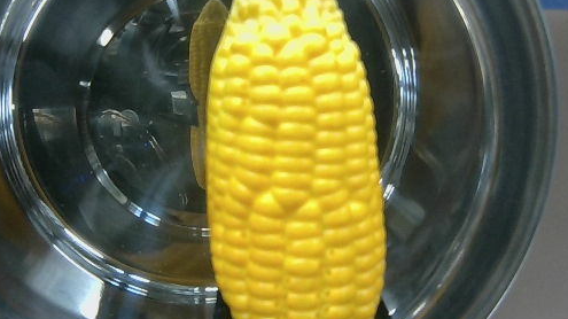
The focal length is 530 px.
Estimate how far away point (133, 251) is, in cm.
28.6
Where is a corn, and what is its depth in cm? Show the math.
Location: (295, 203)
Opposite edges: (207, 154), (375, 144)
Size in pixels = √((375 − 207)² + (154 − 144)²) = 168 px
Real size ≈ 3.9 cm
Distance = focal length × real size / size in pixels = 530 × 3.9 / 168 = 12.3 cm
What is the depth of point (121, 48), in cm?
27.2
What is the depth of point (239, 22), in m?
0.12
